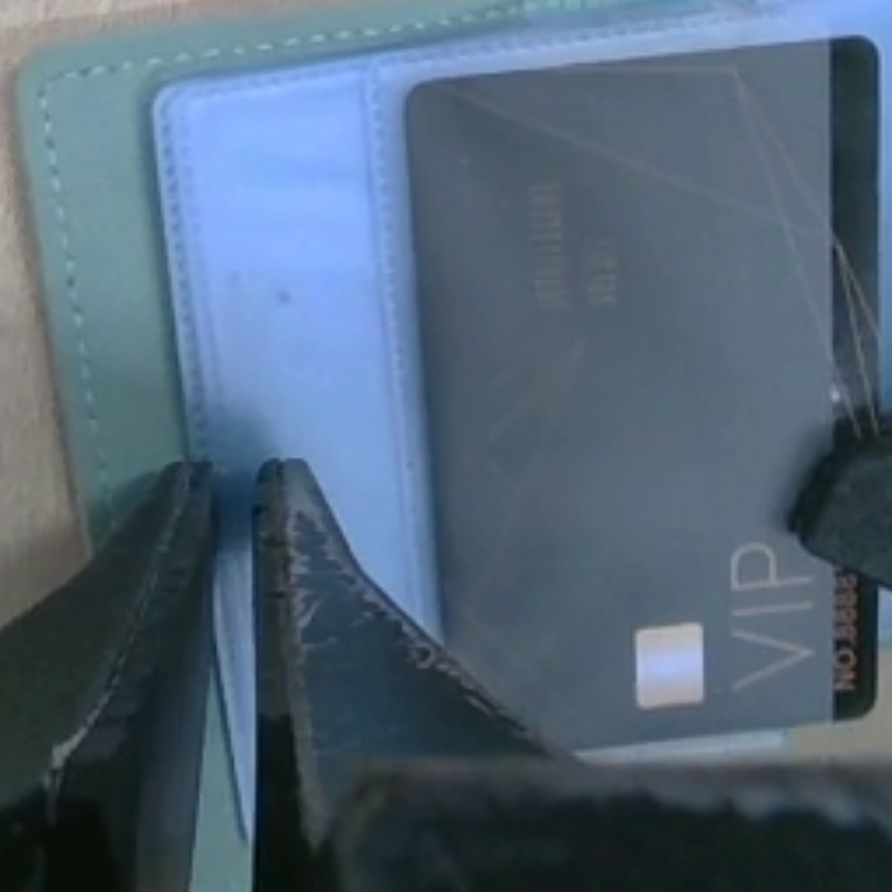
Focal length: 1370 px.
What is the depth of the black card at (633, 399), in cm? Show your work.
True size ≈ 5.6 cm
Endpoints: (429, 411), (873, 385)
Size in pixels = √((873 - 429)² + (411 - 385)²) = 445 px
Distance = focal length · true size / size in pixels = 1370 · 5.6 / 445 = 17.2 cm
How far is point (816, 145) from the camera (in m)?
0.17
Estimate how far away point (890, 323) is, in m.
0.19
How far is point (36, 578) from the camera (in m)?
0.15
